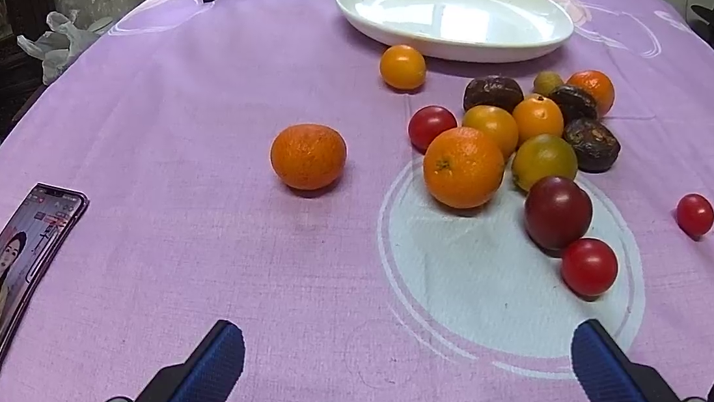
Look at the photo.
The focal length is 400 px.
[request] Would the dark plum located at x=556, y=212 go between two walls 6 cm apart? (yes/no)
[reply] Yes
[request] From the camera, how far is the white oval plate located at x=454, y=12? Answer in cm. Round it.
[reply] 42
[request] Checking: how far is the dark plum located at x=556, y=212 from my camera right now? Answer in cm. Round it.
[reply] 20
